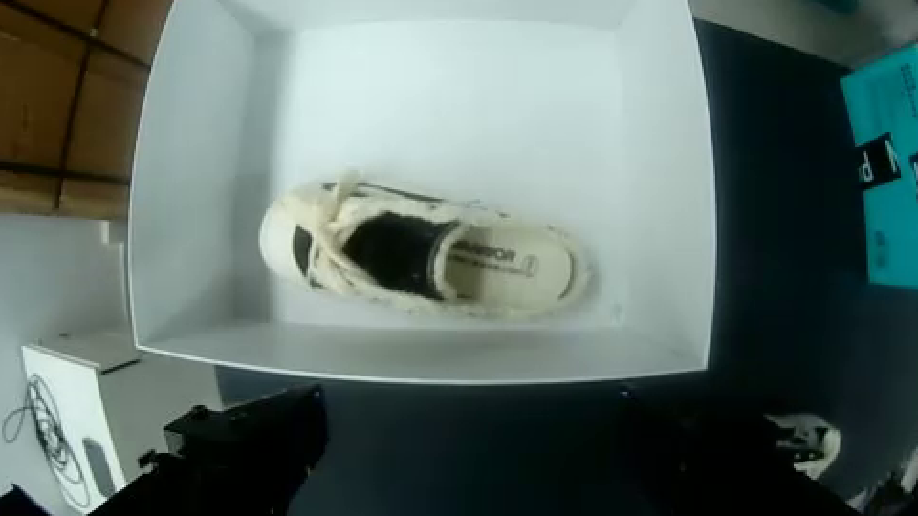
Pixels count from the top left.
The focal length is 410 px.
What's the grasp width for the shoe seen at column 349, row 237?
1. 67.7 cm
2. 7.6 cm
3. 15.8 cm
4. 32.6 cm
2
